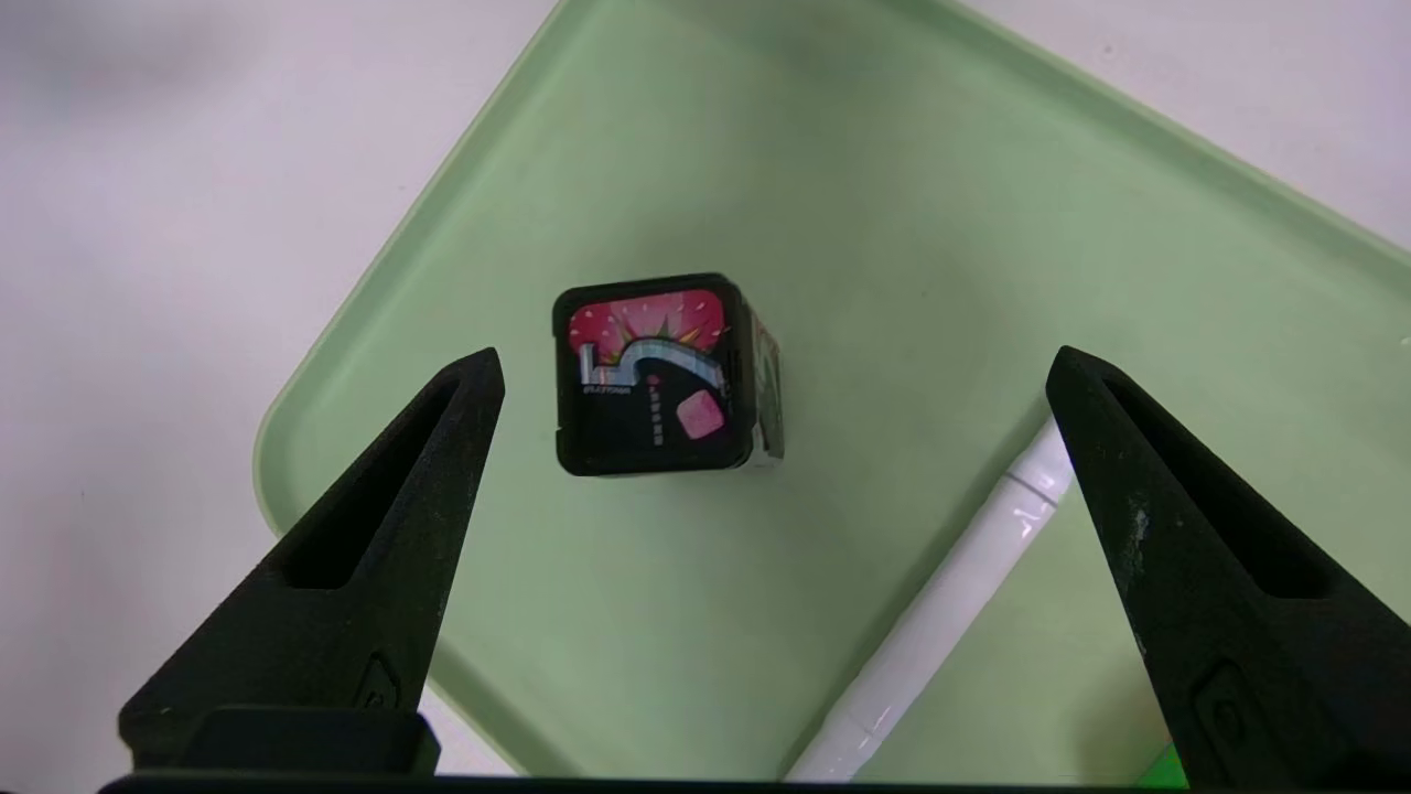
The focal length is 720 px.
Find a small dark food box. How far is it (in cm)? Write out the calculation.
Location: (668, 351)
Opposite edges: (660, 279), (671, 470)
Apparent size = √((671 − 660)² + (470 − 279)²) = 191 px
Actual size ≈ 4.1 cm
Distance = focal length × actual size / apparent size = 720 × 4.1 / 191 = 15.5 cm
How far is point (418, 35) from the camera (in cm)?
26.9
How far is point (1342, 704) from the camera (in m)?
0.060
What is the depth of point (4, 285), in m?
0.296
